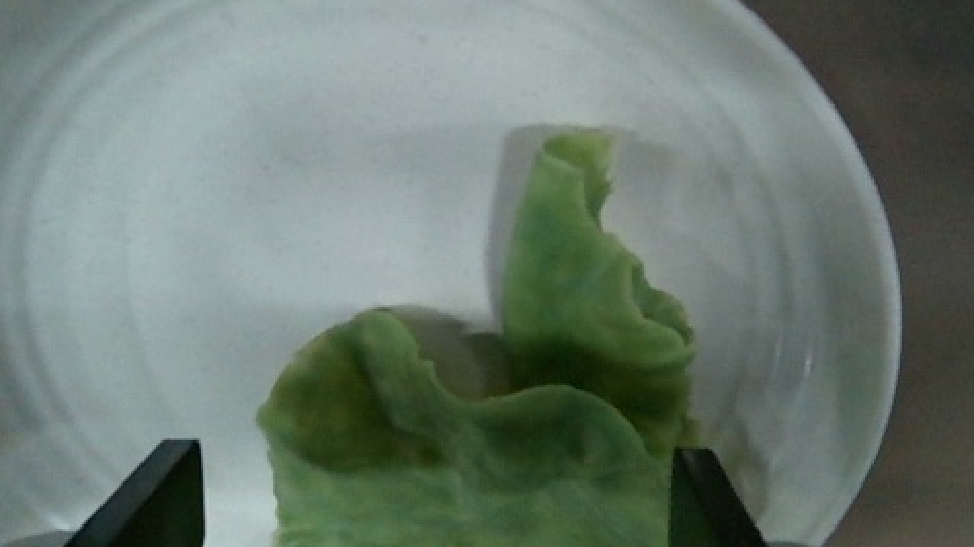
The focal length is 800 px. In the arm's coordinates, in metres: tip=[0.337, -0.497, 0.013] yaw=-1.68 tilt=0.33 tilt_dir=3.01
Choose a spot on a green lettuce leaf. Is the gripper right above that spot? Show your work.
Green lettuce leaf: at (484, 482)
Going straight down, the gripper lands at: (440, 464)
Gap right in the picture ≈ 0.009 m
Gap up in the picture ≈ -0.003 m
Picture right, in the arm's axes = (cos(yaw), sin(yaw)) = (cos(-1.68), sin(-1.68)) = (-0.109, -0.994)
Picture up, in the arm's axes = (-sin(yaw), cos(yaw)) = (0.994, -0.109)
Move = gap right × picture right + gap up × picture up = 0.009 × (-0.109, -0.994) + (-0.003) × (0.994, -0.109) = (-0.004, -0.009) m
Goal = tip + move = (0.337, -0.497) + (-0.004, -0.009) = (0.333, -0.506) m
Distance to move = √((-0.004)² + (-0.009)²) = 0.010 m
Lined up (within 0.02 m)? 0.010 < 0.02, so yes
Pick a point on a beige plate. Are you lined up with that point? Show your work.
Beige plate: at (195, 156)
Going straight down, the gripper lands at: (440, 464)
Gap right in the picture ≈ -0.045 m
Gap up in the picture ≈ 0.069 m
Picture right, in the arm's axes = (cos(yaw), sin(yaw)) = (cos(-1.68), sin(-1.68)) = (-0.109, -0.994)
Picture up, in the arm's axes = (-sin(yaw), cos(yaw)) = (0.994, -0.109)
Move = gap right × picture right + gap up × picture up = -0.045 × (-0.109, -0.994) + 0.069 × (0.994, -0.109) = (0.073, 0.037) m
Goal = tip + move = (0.337, -0.497) + (0.073, 0.037) = (0.410, -0.460) m
Distance to move = √(0.073² + 0.037²) = 0.082 m
Lined up (within 0.02 m)? 0.082 ≥ 0.02, so no
